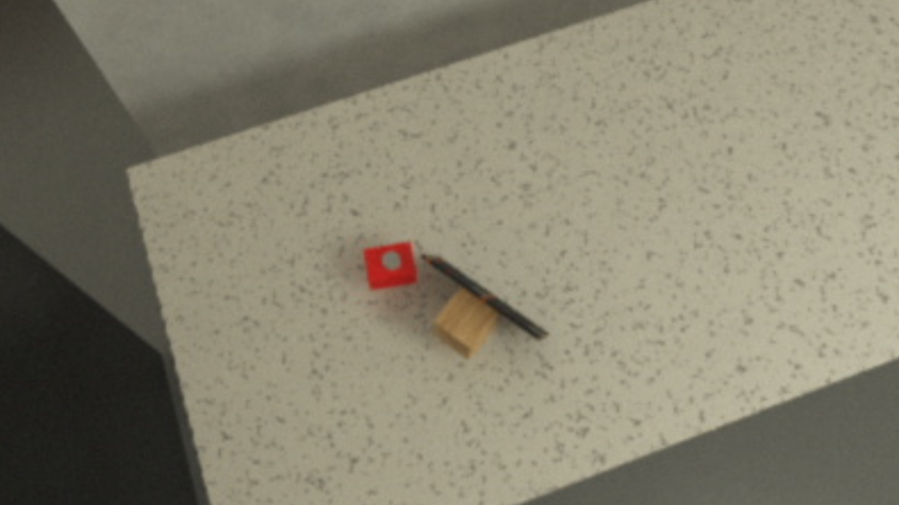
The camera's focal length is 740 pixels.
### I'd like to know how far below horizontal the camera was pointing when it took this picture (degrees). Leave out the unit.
66

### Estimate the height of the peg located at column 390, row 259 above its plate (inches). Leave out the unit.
0.4

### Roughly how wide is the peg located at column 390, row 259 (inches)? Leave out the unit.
0.9

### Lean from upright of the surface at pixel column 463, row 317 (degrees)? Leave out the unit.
90

